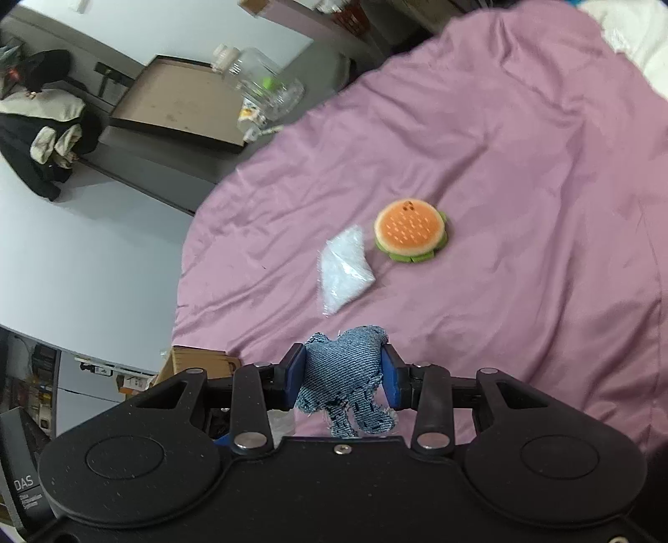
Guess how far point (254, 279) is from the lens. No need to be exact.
424 millimeters
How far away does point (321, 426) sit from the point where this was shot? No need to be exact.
260 millimeters
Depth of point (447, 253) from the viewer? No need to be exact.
243 millimeters
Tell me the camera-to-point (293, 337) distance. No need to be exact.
320 millimeters
